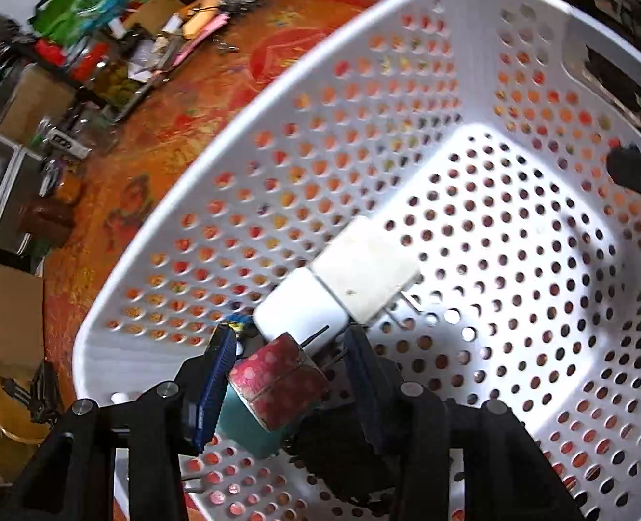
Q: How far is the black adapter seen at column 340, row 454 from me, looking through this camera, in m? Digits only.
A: 0.126
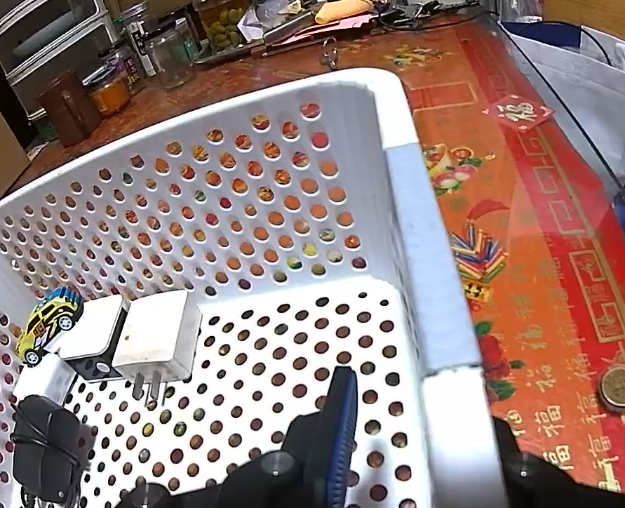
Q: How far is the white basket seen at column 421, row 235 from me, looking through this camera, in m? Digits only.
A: 0.091
